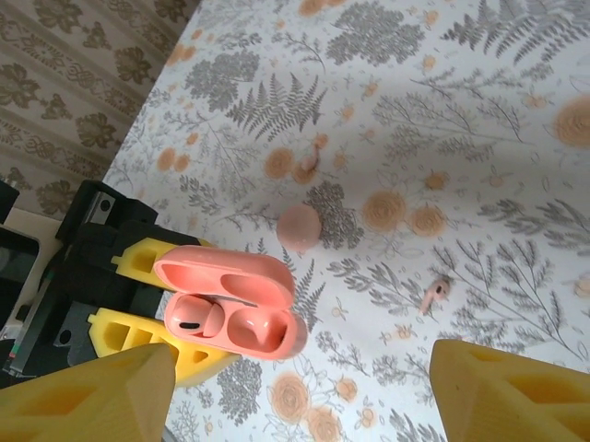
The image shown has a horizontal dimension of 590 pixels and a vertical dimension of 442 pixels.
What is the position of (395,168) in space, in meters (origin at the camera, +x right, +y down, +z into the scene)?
(0.094, -0.050, 0.350)

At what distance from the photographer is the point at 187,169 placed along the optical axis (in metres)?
0.52

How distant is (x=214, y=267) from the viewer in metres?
0.13

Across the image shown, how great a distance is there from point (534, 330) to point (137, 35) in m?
0.75

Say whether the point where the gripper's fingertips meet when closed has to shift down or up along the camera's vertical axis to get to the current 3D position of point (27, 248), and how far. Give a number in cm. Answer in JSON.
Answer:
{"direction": "up", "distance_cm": 2.5}

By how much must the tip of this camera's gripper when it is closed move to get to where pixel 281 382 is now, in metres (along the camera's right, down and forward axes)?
(-0.016, 0.118, 0.248)

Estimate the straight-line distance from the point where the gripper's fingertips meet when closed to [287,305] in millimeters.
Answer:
41

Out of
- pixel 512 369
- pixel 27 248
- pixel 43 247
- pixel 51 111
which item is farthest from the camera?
pixel 51 111

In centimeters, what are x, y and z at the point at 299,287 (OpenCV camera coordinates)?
(0.1, 6.7, 36.2)

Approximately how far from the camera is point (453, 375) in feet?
0.27

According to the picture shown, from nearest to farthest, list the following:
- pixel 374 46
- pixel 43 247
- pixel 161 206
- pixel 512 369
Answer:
1. pixel 512 369
2. pixel 43 247
3. pixel 374 46
4. pixel 161 206

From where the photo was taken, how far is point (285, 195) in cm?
40.9

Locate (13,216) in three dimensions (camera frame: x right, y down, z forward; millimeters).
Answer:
(-122, -2, 152)

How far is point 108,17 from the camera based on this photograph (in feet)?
2.03

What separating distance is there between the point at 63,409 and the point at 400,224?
11.67 inches

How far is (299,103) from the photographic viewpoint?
1.452 feet

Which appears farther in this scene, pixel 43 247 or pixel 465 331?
pixel 465 331

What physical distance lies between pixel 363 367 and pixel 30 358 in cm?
24.0

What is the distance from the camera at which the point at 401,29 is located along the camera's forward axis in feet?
1.30

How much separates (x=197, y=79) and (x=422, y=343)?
0.51 m

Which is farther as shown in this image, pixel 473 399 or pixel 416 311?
pixel 416 311

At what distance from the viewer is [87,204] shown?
0.18 meters

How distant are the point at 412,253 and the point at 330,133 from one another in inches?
6.58

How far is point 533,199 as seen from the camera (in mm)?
280

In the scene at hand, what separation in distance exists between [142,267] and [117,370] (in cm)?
9.7

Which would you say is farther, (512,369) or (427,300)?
(427,300)

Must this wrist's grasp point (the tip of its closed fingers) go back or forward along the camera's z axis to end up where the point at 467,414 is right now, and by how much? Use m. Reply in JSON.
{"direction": "back", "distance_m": 0.018}
